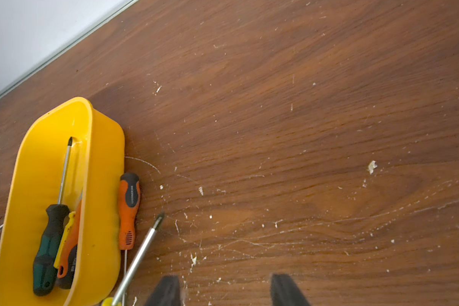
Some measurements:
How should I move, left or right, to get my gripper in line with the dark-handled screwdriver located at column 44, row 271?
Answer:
left
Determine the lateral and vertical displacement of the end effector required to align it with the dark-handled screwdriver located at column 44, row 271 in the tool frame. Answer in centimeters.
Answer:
22.7 centimeters left, then 20.1 centimeters down
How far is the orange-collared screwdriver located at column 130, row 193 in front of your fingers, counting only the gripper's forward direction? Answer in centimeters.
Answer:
roughly 19.1 centimeters
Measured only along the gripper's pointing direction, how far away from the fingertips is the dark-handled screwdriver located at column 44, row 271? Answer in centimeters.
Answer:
roughly 16.7 centimeters
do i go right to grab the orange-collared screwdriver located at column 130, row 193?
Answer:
no
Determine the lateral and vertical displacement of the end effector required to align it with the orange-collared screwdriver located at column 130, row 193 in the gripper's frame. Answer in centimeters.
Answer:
10.4 centimeters left, then 10.1 centimeters down
